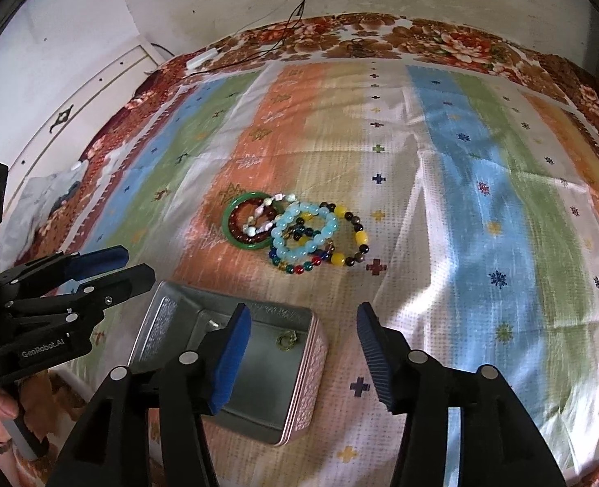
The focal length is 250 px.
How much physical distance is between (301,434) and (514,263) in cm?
26.4

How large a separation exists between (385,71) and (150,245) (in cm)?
59.4

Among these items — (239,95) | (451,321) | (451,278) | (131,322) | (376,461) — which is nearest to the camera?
(376,461)

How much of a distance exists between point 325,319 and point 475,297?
5.83 inches

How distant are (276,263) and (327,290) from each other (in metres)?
0.061

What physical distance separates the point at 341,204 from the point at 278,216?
0.072m

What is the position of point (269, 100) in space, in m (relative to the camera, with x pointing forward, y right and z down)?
(0.463, -0.066, -0.300)

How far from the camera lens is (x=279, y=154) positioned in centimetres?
35.5

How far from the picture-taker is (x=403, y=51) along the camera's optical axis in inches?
20.82

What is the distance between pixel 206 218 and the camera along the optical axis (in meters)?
0.315

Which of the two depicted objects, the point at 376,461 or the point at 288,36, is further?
the point at 288,36

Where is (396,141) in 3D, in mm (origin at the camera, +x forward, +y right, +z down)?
(315, 135, -145)

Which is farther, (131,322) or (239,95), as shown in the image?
(239,95)

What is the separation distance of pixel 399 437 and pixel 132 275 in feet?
0.709

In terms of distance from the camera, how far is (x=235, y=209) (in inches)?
12.06

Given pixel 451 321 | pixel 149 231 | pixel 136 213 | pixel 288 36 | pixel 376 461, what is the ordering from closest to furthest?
1. pixel 376 461
2. pixel 451 321
3. pixel 149 231
4. pixel 136 213
5. pixel 288 36

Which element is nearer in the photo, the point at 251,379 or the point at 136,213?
the point at 251,379

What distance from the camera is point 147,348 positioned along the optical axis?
172 millimetres

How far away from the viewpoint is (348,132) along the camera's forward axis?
347mm

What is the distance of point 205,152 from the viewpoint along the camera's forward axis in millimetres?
404

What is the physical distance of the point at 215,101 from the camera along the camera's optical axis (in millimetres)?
526

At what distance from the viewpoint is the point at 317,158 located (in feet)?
1.081

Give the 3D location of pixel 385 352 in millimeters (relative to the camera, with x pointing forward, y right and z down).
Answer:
(79, 30, 38)
